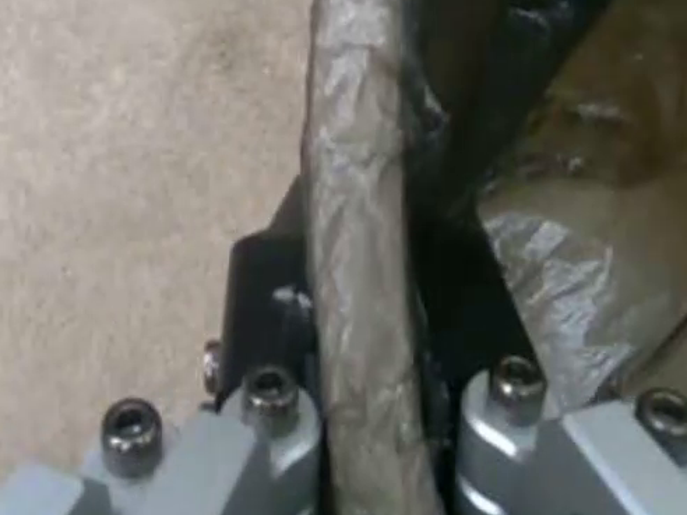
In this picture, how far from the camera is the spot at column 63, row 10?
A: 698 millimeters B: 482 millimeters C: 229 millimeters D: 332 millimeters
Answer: D: 332 millimeters
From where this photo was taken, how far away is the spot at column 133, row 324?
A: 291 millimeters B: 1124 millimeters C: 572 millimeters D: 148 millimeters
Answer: A: 291 millimeters
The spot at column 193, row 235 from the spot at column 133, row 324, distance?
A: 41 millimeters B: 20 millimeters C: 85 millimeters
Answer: A: 41 millimeters
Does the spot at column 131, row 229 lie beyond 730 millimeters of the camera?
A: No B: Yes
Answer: A: No
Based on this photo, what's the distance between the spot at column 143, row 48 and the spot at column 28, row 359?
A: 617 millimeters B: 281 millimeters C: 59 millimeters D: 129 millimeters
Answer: D: 129 millimeters
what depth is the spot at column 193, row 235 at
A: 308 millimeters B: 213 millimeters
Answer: A: 308 millimeters
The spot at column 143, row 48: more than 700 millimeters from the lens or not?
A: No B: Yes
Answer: A: No
